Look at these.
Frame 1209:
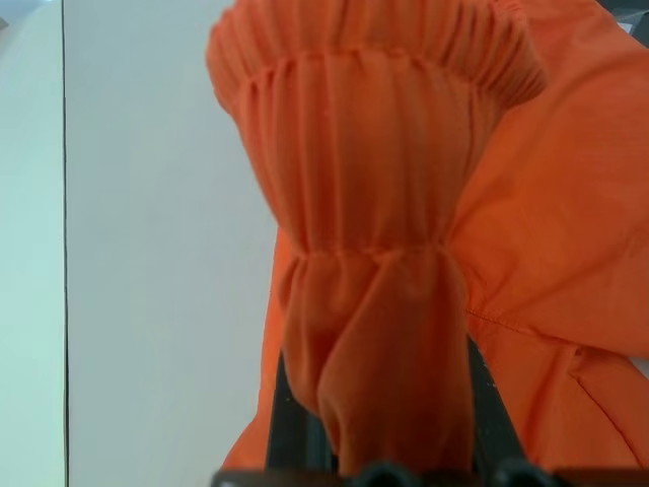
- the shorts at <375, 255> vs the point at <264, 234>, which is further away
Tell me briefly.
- The point at <264, 234>, by depth.
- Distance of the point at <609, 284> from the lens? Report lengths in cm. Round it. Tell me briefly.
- Somewhere near 18 cm.
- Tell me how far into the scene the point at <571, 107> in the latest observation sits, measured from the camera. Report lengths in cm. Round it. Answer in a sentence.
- I'd say 22 cm.
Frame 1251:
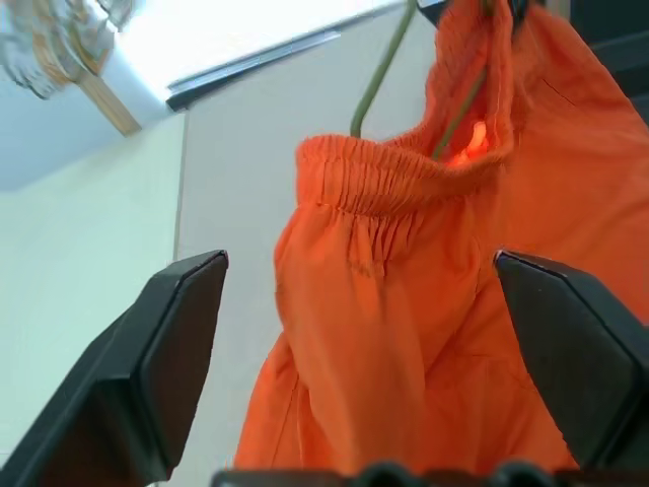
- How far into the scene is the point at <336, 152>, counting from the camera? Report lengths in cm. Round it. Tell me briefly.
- About 12 cm.
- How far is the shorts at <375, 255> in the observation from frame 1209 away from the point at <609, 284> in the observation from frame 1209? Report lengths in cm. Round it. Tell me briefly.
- Straight line: 17 cm.
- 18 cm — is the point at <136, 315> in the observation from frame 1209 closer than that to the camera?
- No.
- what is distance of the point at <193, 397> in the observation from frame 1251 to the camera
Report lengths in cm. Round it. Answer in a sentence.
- It's about 8 cm away.
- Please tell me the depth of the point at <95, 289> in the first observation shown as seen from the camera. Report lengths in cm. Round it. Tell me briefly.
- Estimated at 31 cm.
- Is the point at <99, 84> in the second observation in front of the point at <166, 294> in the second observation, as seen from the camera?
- No.
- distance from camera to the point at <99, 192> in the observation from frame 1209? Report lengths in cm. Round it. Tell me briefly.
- Roughly 36 cm from the viewpoint.
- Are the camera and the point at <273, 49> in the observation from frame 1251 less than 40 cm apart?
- No.
